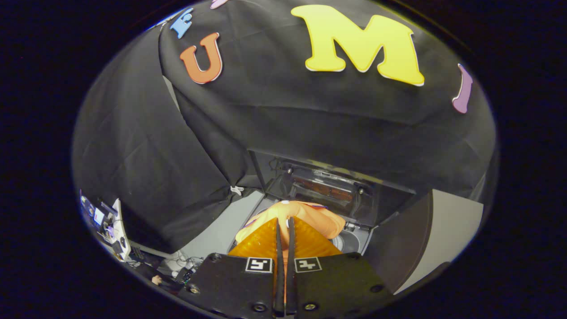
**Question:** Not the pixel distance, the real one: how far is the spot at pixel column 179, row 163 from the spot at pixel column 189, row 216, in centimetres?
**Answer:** Roughly 64.0 centimetres.

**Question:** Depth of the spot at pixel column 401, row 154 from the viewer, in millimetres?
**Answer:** Maybe 466 millimetres.

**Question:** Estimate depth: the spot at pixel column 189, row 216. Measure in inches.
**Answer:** 40.1 inches from the camera.

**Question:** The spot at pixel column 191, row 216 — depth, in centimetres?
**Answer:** Somewhere near 103.7 centimetres.

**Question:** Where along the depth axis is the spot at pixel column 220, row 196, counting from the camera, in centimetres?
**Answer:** The depth is 121.5 centimetres.

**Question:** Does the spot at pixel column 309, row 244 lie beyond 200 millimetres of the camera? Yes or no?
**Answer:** No.

